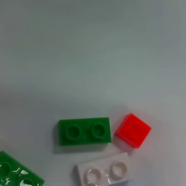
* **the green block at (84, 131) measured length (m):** 0.03
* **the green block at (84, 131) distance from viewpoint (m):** 0.19
